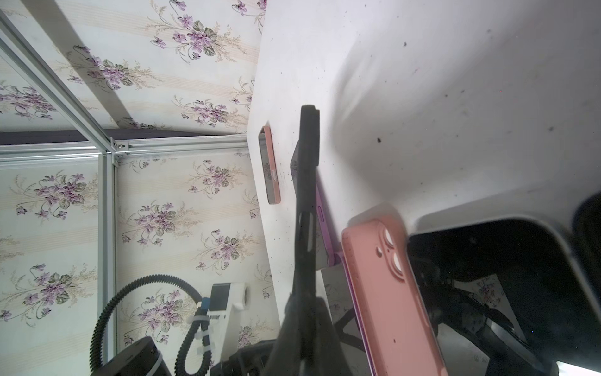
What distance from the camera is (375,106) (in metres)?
0.153

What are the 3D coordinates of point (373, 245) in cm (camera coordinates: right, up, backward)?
(5.9, -4.3, -17.2)

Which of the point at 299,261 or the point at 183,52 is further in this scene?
the point at 183,52

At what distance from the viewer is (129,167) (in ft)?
2.081

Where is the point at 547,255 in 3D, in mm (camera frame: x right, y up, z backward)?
(87, -22, -73)

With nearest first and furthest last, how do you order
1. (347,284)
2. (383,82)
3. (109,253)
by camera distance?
(383,82) → (347,284) → (109,253)

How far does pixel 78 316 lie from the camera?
0.516 metres

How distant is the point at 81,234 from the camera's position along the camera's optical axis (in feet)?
1.838

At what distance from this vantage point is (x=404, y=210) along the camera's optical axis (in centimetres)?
14.1

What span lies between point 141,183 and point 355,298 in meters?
0.685

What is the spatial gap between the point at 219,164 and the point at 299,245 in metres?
0.690

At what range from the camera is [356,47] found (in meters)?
0.165

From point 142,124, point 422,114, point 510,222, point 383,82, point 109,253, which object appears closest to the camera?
point 510,222

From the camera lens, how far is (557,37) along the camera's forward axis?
0.232 feet

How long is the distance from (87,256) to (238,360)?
585 mm

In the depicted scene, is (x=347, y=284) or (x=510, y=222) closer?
(x=510, y=222)

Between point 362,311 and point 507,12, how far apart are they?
0.659 feet

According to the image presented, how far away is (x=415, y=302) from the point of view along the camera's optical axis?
0.132 metres

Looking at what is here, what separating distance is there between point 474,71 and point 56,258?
0.829 m

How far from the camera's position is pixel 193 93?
1.844 ft

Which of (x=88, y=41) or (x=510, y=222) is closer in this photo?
(x=510, y=222)

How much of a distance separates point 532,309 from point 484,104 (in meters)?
0.079

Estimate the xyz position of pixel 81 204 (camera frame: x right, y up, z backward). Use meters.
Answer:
(-0.579, -0.041, -0.577)
